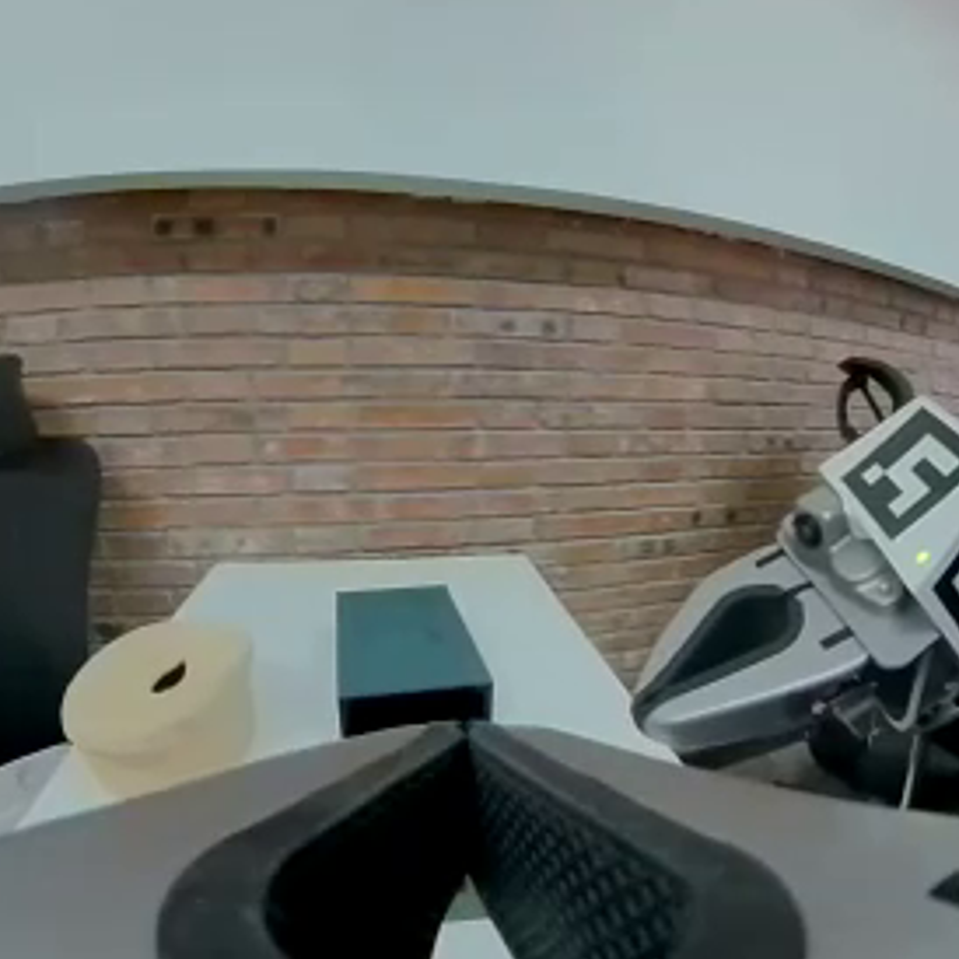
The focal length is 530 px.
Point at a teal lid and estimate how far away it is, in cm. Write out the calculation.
Pixel: (414, 652)
Edges: (337, 664), (477, 650)
Span in the image = √((477 − 337)² + (664 − 650)²) = 141 px
Real span ≈ 14.8 cm
Depth = focal length × real span / span in the image = 530 × 14.8 / 141 = 55.6 cm
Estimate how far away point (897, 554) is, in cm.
16.9
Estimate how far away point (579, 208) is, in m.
0.927
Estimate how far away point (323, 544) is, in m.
1.004
